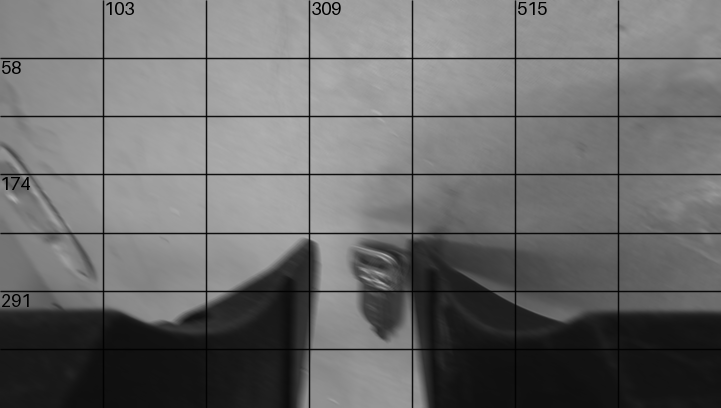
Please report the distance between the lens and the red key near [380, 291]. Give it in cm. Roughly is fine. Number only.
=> 17
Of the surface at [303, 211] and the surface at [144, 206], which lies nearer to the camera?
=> surface at [303, 211]
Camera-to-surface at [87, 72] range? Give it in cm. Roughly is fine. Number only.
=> 23
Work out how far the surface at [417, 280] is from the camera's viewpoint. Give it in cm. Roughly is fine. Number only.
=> 14
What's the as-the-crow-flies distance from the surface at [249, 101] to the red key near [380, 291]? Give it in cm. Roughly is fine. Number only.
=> 10
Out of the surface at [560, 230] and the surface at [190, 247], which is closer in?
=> surface at [560, 230]
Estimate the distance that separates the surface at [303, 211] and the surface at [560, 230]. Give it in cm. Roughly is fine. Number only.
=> 11
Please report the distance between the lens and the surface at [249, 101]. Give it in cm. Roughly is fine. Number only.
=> 17
